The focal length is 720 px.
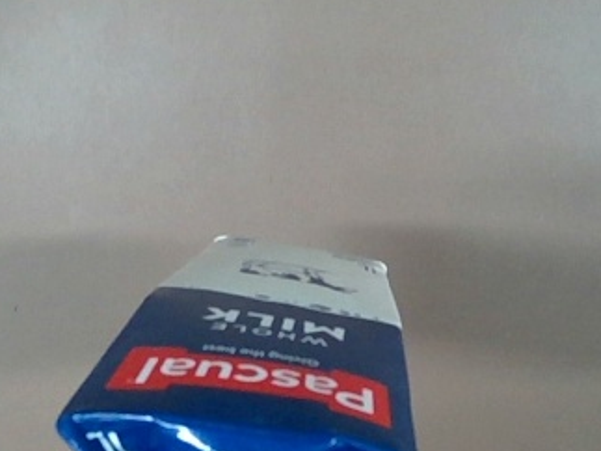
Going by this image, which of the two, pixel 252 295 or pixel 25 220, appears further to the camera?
pixel 25 220

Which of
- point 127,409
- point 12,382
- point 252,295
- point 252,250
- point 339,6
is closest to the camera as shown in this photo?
point 127,409

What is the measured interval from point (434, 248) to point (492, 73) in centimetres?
12.3

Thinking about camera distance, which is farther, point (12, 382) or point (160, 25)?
point (12, 382)

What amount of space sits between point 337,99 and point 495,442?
0.274 meters

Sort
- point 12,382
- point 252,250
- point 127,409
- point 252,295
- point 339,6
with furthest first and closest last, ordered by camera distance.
point 12,382 → point 339,6 → point 252,250 → point 252,295 → point 127,409

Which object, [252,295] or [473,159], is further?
[473,159]

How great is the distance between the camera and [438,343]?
516mm

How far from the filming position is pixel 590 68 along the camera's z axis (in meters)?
0.487

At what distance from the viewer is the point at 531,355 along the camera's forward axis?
1.691 feet

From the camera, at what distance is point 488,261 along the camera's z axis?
507 millimetres

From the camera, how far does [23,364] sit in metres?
0.524

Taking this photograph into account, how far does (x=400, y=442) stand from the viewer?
4.79 inches

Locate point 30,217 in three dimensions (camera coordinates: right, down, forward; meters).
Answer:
(-0.192, -0.006, 0.508)

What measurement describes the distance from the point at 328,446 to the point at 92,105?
16.68 inches

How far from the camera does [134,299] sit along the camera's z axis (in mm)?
516

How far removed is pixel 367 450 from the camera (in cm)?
11.8

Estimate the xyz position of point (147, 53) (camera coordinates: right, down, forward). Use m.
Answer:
(-0.103, -0.115, 0.491)

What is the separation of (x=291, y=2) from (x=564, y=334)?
29.7 cm

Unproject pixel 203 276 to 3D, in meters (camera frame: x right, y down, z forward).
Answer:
(-0.025, 0.014, 0.189)

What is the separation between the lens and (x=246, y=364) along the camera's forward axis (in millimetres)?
140

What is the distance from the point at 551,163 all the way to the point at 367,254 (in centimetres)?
13.9

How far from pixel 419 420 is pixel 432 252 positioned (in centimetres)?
12.5
